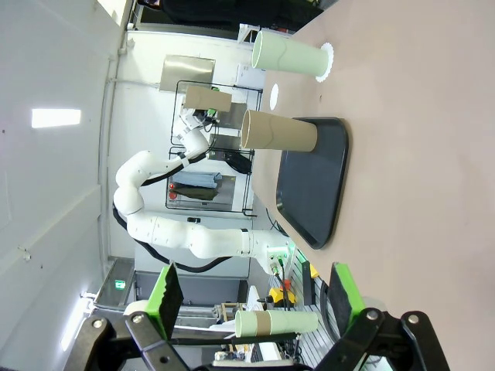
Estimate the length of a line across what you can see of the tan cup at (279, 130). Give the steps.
Actual size ≈ 6.8 cm
Endpoints: (277, 148), (281, 117)
Apparent size = √((281 − 277)² + (148 − 117)²) = 31 px
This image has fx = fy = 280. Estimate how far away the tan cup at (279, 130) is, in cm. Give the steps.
Distance from the camera = focal length × actual size / apparent size = 280 × 6.8 / 31 = 61.4 cm
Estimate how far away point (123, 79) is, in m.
3.79
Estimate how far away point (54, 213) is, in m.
2.58
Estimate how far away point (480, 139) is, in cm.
21.1
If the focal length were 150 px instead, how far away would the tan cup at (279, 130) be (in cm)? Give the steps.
Distance from the camera = focal length × actual size / apparent size = 150 × 6.8 / 31 = 32.9 cm
